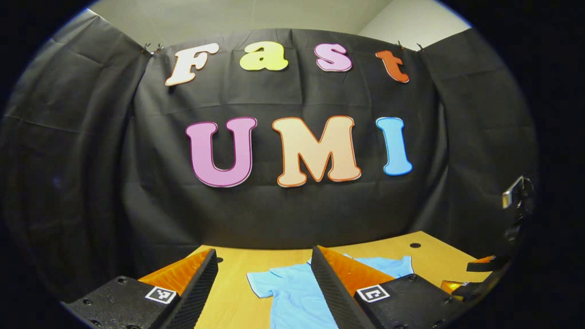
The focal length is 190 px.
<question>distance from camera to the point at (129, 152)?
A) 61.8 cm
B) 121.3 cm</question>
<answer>A)</answer>
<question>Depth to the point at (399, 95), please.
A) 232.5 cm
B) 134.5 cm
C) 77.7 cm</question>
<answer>C)</answer>
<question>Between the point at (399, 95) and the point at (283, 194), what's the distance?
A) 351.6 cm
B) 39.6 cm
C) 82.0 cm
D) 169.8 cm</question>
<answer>C)</answer>
